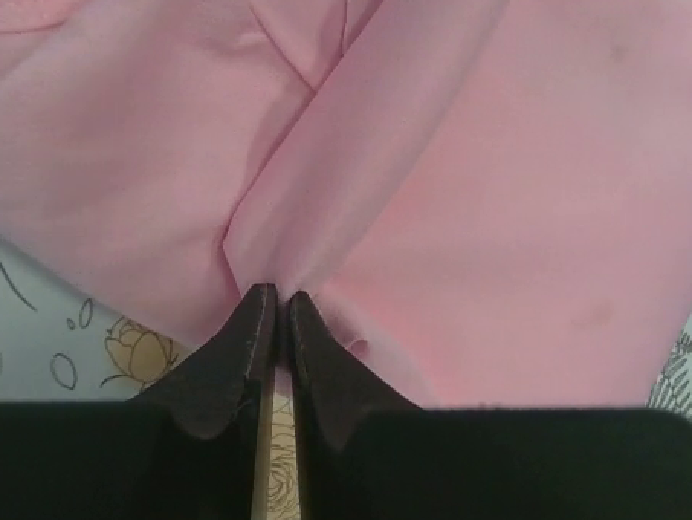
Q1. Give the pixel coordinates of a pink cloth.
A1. (451,164)

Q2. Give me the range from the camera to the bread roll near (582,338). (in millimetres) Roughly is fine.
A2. No bread roll in this image.

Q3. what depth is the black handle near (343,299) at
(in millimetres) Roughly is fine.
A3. Black handle not found.

